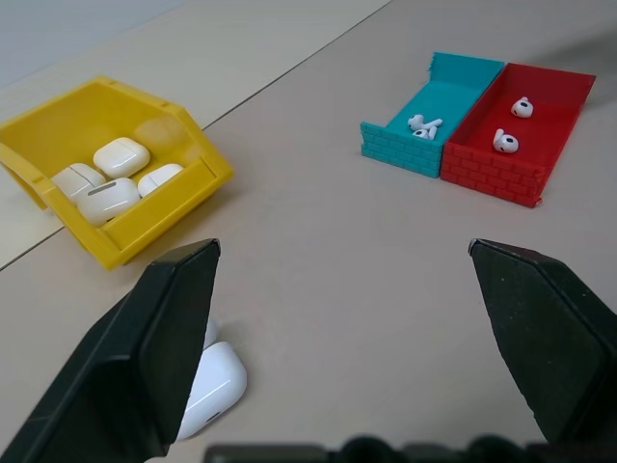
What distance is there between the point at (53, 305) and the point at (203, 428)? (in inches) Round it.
6 in
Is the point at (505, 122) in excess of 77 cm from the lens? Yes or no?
No
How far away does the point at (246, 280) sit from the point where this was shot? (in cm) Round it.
26 cm
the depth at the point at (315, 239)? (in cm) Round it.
27 cm
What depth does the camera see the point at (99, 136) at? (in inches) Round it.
14 in
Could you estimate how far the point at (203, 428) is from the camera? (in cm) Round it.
19 cm
